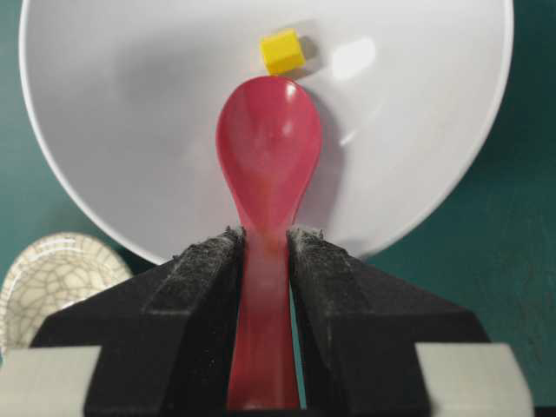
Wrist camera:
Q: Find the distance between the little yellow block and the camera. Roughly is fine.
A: It's roughly 21 centimetres from the lens.
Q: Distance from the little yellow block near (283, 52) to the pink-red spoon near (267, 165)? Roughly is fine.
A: 5 centimetres
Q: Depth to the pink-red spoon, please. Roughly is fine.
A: Approximately 19 centimetres.
